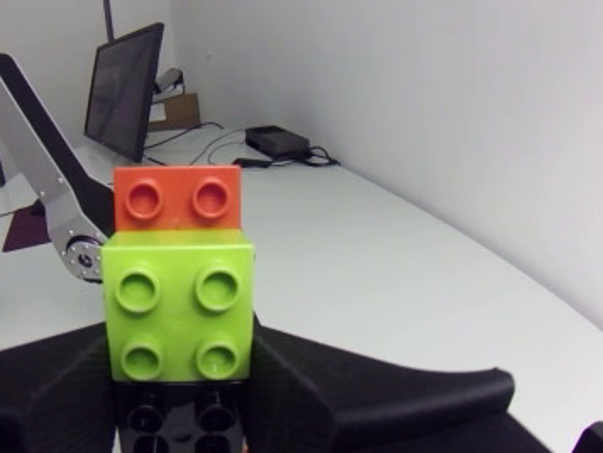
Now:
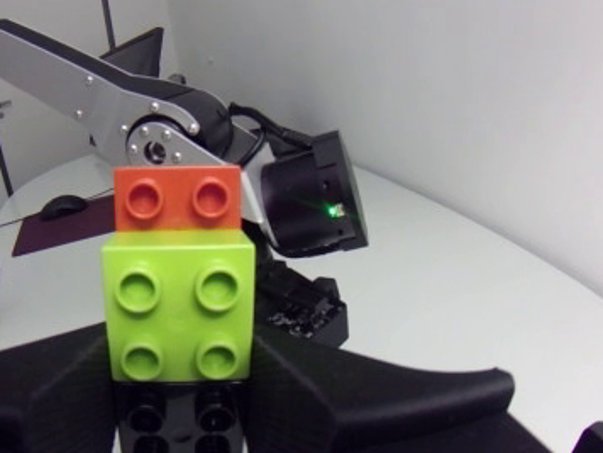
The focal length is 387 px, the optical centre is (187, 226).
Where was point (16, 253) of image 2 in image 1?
[6, 249]
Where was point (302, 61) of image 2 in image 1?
[301, 63]
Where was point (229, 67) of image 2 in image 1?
[227, 63]
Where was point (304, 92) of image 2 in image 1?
[301, 94]
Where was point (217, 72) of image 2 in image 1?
[214, 67]
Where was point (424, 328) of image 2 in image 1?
[412, 344]
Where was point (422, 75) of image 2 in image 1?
[423, 86]
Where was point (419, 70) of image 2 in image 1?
[419, 80]
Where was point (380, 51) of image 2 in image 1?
[381, 59]
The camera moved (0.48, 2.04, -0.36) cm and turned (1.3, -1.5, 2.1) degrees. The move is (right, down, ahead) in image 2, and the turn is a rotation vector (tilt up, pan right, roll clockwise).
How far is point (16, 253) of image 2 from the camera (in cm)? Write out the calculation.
Match in image 1: (6, 249)
Lens distortion: too large to triangulate
Depth by eye ≈ 77.5 cm
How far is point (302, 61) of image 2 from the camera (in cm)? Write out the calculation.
Match in image 1: (301, 63)
Lens distortion: too large to triangulate
Depth by eye ≈ 109.3 cm
